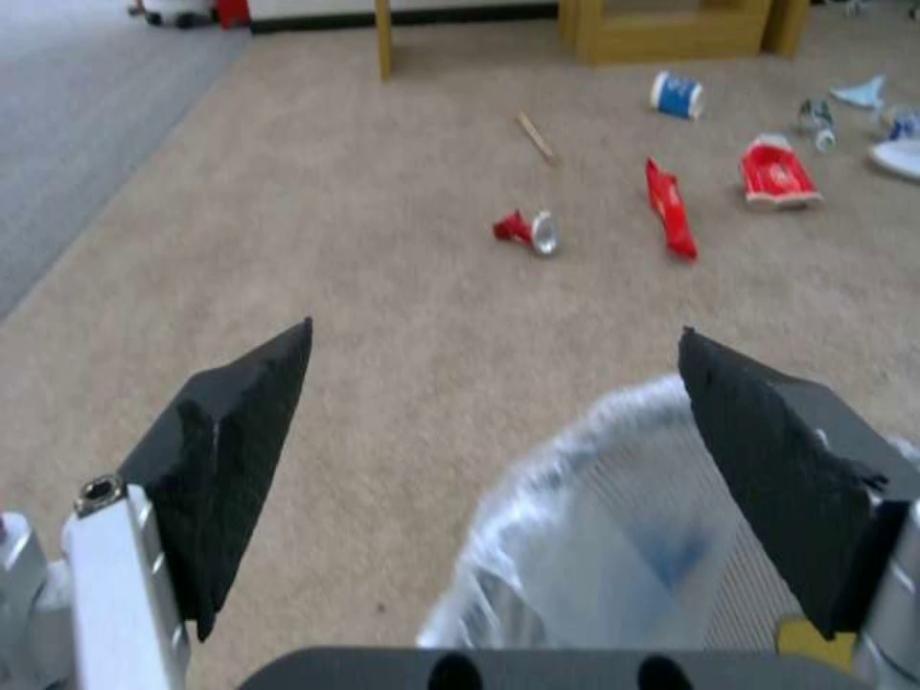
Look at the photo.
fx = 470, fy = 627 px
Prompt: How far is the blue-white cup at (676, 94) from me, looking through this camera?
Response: 1.21m.

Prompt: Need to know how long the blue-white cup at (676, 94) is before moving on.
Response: 0.13m.

